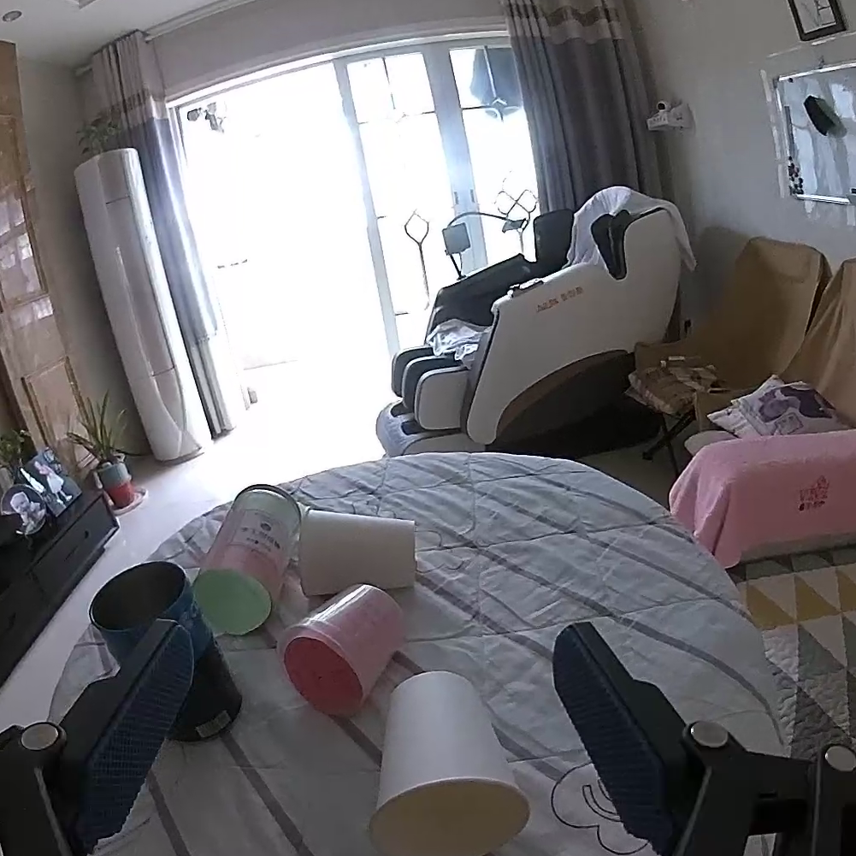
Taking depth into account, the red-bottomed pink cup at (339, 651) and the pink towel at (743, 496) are 75 cm apart.
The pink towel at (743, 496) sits 70 cm from the camera.
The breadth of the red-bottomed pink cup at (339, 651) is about 5 cm.
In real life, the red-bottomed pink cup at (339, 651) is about 8 cm long.
